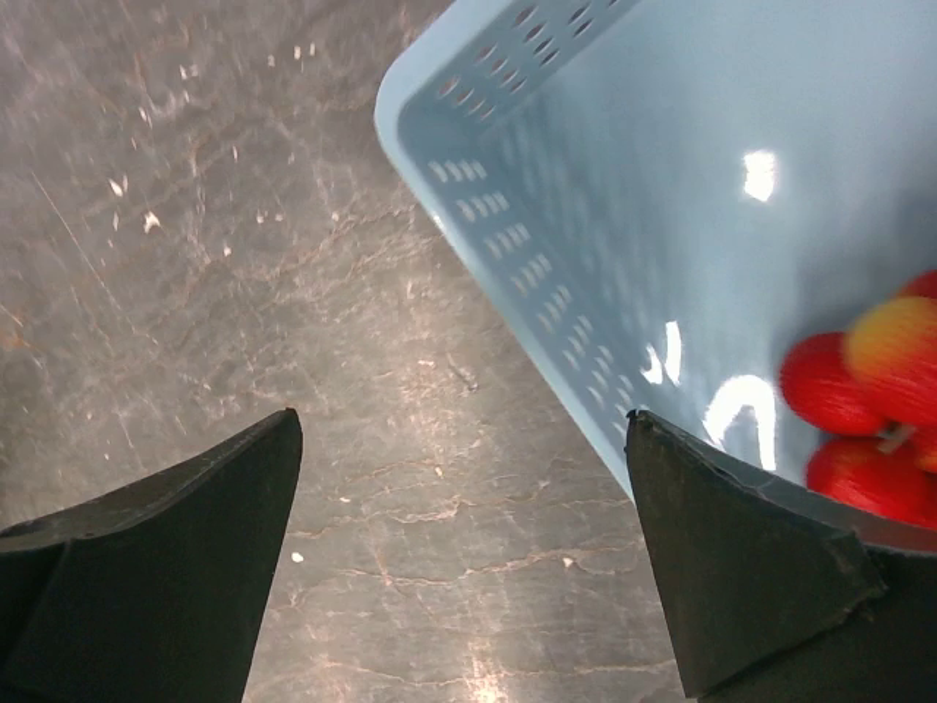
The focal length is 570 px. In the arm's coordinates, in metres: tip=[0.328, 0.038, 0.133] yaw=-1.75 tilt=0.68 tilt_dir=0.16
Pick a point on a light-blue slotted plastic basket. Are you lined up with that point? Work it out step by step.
Light-blue slotted plastic basket: pixel (586, 220)
Where the gripper would land if lowered vertically: (529, 327)
Gap right in the picture ~ 0.023 m
Gap up in the picture ~ 0.047 m
Picture right, in the arm's axes = (cos(yaw), sin(yaw)) = (cos(-1.75), sin(-1.75)) = (-0.178, -0.984)
Picture up, in the arm's axes = (-sin(yaw), cos(yaw)) = (0.984, -0.178)
Move = gap right * picture right + gap up * picture up = 0.023 * (-0.178, -0.984) + 0.047 * (0.984, -0.178) = (0.042, -0.031) m
New position = tip + move = (0.328, 0.038) + (0.042, -0.031) = (0.370, 0.007) m
Distance to move = sqrt(0.042**2 + (-0.031)**2) = 0.052 m
Lined up (within 0.02 m)? 0.052 >= 0.02, so no
